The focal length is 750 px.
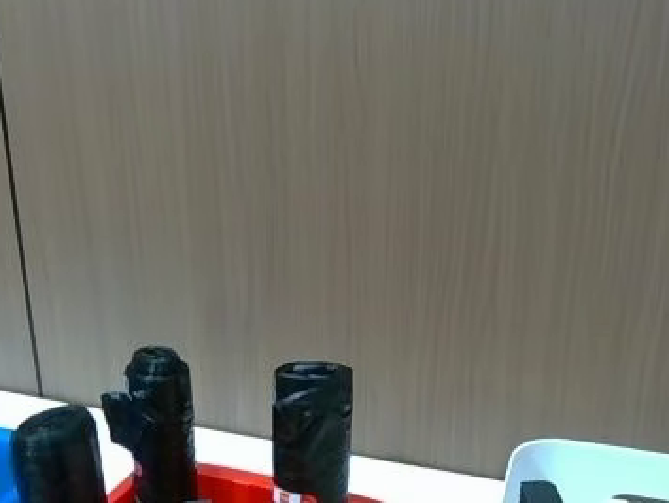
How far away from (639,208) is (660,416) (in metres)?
0.162

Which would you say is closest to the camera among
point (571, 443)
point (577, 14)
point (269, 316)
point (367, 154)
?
point (571, 443)

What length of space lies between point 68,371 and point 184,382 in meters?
0.323

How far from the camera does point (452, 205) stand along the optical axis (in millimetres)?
563

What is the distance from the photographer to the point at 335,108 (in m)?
0.573

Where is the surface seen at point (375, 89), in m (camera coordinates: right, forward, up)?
(0.031, 0.559, 0.120)

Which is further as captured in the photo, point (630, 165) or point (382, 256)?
point (382, 256)

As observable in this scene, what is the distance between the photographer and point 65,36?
629 millimetres

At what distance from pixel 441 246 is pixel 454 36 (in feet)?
0.507

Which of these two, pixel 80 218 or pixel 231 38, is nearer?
pixel 231 38

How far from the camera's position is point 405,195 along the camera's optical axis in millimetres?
573

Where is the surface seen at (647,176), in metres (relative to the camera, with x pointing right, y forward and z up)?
(0.217, 0.513, 0.052)

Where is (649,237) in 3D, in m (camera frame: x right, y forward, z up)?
(0.223, 0.523, 0.010)

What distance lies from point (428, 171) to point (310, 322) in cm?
16.4

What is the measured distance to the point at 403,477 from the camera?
2.022 feet

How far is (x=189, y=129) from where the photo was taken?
2.023 ft

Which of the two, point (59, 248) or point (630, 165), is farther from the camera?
point (59, 248)

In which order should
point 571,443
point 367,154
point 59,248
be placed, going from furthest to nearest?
point 59,248 → point 367,154 → point 571,443

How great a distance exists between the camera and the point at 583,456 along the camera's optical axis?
0.438 m

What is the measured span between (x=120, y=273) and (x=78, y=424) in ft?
1.067

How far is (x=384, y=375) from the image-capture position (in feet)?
2.029

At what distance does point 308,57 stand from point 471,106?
12.9cm

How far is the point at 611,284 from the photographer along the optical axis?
21.24 inches
